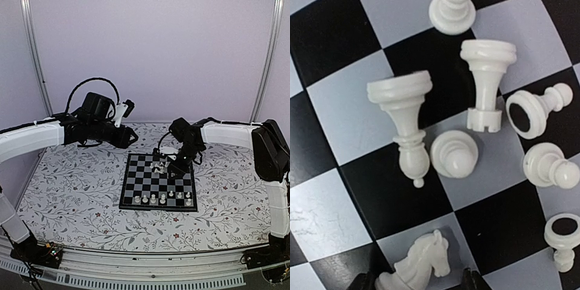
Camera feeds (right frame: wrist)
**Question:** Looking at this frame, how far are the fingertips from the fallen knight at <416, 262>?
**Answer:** It measures 1.2 cm.

